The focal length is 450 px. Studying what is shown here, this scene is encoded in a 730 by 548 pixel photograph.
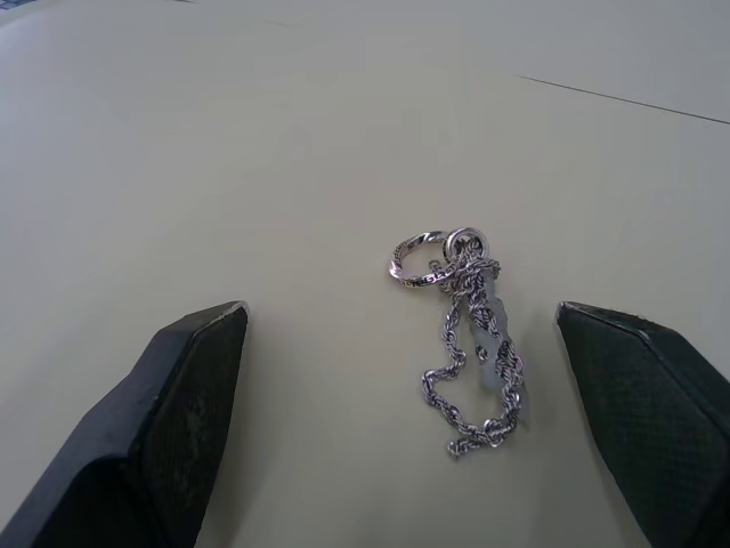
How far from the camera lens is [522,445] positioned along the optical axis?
93 millimetres

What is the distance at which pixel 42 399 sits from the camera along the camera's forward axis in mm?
96

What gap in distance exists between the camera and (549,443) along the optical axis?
9.3 centimetres

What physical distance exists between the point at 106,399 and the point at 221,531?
35 mm

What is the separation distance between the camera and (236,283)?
4.63 inches

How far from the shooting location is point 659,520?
0.214ft

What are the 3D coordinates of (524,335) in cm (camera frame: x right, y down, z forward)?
(3.9, 1.6, 11.0)

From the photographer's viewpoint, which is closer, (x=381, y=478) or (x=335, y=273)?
(x=381, y=478)

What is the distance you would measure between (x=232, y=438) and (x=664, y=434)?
76 mm

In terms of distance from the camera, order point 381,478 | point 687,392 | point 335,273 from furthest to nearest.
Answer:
point 335,273 → point 381,478 → point 687,392

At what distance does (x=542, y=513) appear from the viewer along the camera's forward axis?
0.277ft

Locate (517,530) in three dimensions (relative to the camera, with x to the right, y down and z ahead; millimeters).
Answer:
(28, 48, 83)

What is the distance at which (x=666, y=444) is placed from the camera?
2.52 inches

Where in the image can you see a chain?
(465, 343)

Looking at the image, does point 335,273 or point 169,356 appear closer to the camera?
point 169,356

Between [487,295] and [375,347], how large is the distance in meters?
0.029

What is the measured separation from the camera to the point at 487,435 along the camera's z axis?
93 mm

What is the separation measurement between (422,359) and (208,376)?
0.049 meters
